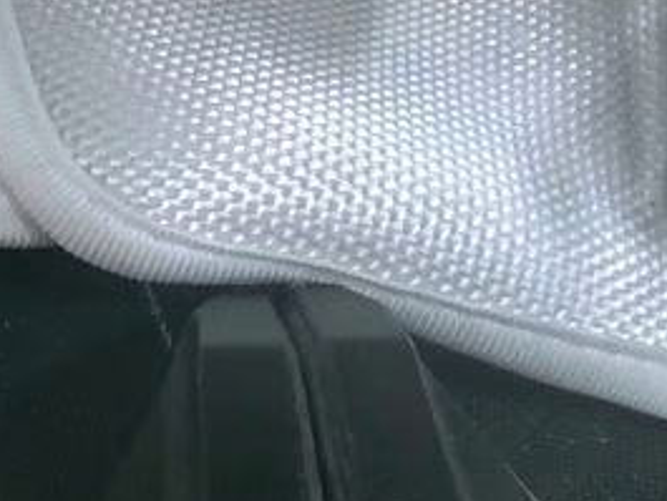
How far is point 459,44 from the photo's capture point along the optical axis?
0.120 m

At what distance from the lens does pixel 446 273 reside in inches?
3.97

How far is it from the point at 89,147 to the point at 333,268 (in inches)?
0.99

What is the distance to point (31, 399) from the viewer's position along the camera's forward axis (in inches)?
3.54

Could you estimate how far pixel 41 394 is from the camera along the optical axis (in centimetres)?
9.0

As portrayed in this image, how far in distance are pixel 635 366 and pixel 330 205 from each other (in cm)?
4.1

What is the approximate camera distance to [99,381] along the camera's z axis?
91 millimetres

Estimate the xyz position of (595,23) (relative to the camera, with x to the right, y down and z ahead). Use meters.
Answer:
(0.030, -0.026, 0.121)

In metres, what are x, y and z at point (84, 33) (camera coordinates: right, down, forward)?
(-0.024, -0.021, 0.095)

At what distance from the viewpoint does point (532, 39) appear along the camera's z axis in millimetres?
122

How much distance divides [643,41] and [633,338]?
0.037 meters

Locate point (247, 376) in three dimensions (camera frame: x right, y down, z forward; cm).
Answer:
(-0.6, 0.8, 6.6)

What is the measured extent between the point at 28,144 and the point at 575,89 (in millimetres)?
64

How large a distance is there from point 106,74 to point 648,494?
0.068 meters

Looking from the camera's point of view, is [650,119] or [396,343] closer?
[396,343]

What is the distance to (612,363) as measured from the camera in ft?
0.353

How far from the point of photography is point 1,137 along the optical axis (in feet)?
0.302

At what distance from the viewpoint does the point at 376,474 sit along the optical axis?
6.1cm

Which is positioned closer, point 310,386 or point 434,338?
point 310,386
